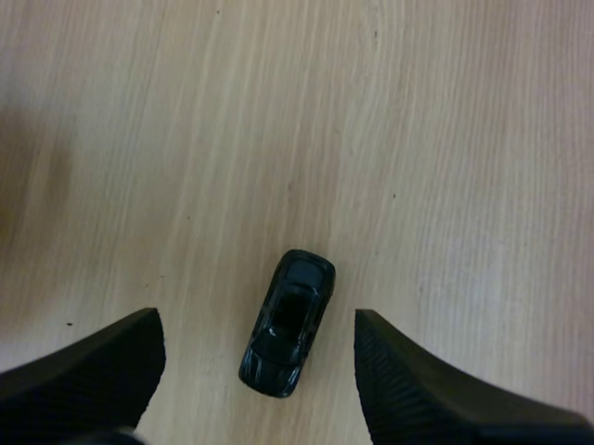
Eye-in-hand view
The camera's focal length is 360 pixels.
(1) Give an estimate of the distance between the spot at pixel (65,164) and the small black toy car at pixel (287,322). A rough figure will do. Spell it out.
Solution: One hundred forty-two millimetres
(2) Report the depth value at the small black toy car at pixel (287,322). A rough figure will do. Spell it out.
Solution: One hundred fifty-seven millimetres
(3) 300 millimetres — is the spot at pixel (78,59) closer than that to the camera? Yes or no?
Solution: Yes
